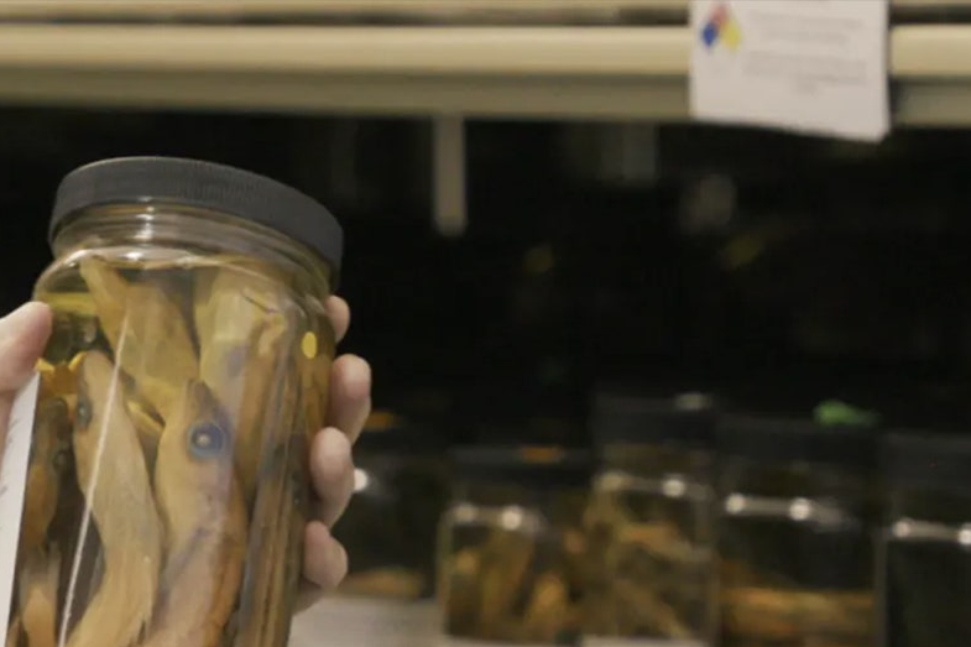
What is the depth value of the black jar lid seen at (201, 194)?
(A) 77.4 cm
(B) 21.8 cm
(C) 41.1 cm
A
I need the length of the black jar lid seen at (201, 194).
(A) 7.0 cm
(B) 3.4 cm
A
